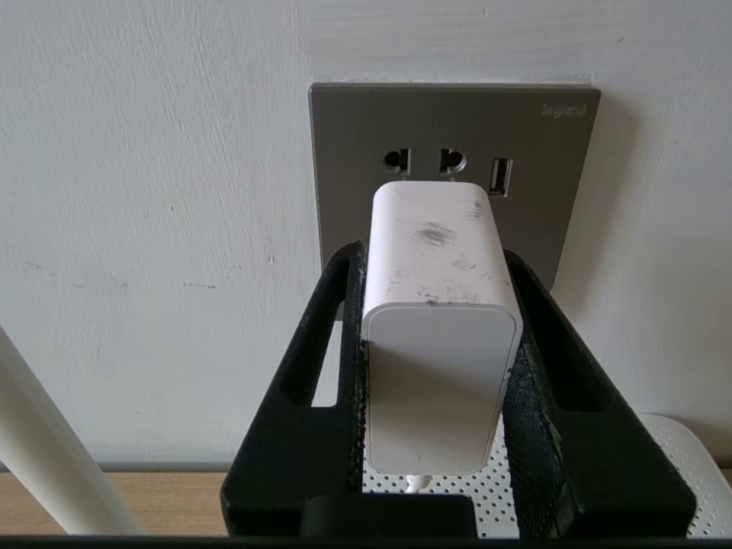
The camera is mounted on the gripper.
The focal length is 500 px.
Prompt: Say how far the wall socket at (454, 130) is from the adapter at (438, 328). Roughly is fine. Reply in plain English.
Response: Going straight from the wall socket at (454, 130) to the adapter at (438, 328) covers 8 centimeters.

Prompt: Using depth, how far is the spot at pixel (698, 323) from the spot at pixel (630, 498)? Roughly is fine. Reply in plain English.
Response: The actual distance between the spot at pixel (698, 323) and the spot at pixel (630, 498) is close to 17 centimeters.

Prompt: I'd like the distance from the camera to the adapter at (438, 328). Roughly is fine. Reply in plain English.
Response: The image puts the adapter at (438, 328) at a depth of 9 centimeters.

Prompt: So how far away from us is the wall socket at (454, 130) in this picture? Roughly is fine. Reply in plain English.
Response: The camera is separated from the wall socket at (454, 130) by 15 centimeters.

